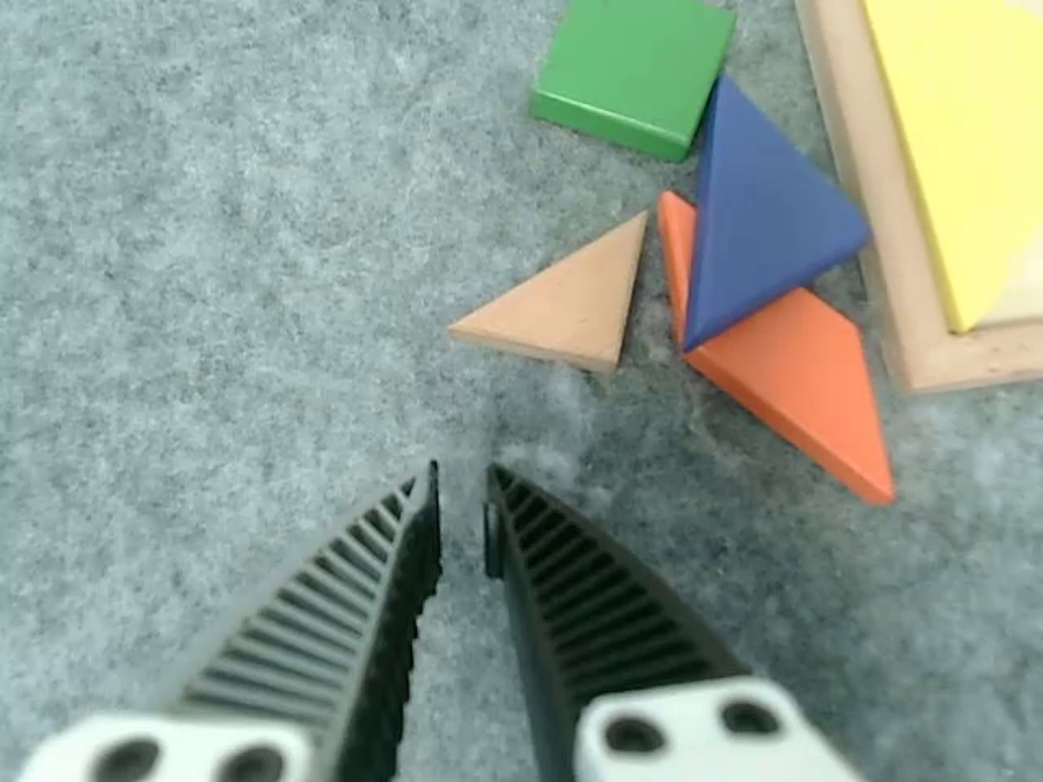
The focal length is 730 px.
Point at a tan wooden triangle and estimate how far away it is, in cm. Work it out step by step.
Position in the image: (563, 305)
Edges: (546, 267), (606, 370)
Apparent span = √((606 - 546)² + (370 - 267)²) = 119 px
True span ≈ 2.4 cm
Depth = focal length × true span / apparent span = 730 × 2.4 / 119 = 14.7 cm
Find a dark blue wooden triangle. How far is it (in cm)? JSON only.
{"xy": [756, 214], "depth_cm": 14.6}
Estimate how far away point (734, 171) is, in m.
0.150
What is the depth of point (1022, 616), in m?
0.140
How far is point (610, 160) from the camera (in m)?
0.165
